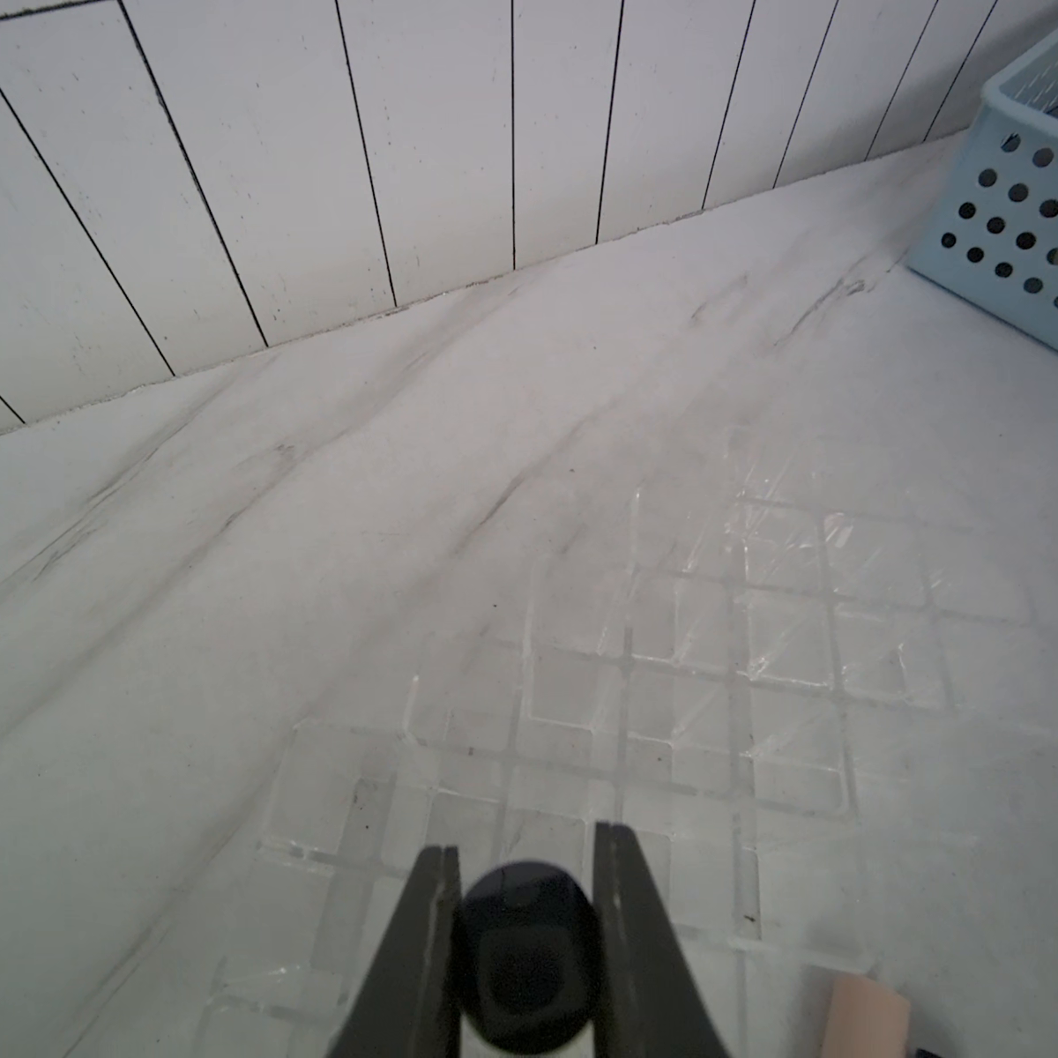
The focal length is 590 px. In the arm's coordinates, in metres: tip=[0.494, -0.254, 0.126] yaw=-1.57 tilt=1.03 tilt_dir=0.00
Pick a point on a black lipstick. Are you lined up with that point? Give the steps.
Black lipstick: pixel (525, 963)
Where the gripper would land if lowered vertically: (489, 868)
Error right in the image: about 0.004 m
Error up in the image: about -0.011 m
Image right, in the arm's axes = (cos(yaw), sin(yaw)) = (cos(-1.57), sin(-1.57)) = (0.001, -1.000)
Image up, in the arm's axes = (-sin(yaw), cos(yaw)) = (1.000, 0.001)
Move = error right * image right + error up * image up = 0.004 * (0.001, -1.000) + (-0.011) * (1.000, 0.001) = (-0.011, -0.004) m
Target = tip + move = (0.494, -0.254) + (-0.011, -0.004) = (0.483, -0.258) m
Distance to move = sqrt((-0.011)^2 + (-0.004)^2) = 0.012 m
Lined up (within 0.02 m)? 0.012 < 0.02, so yes
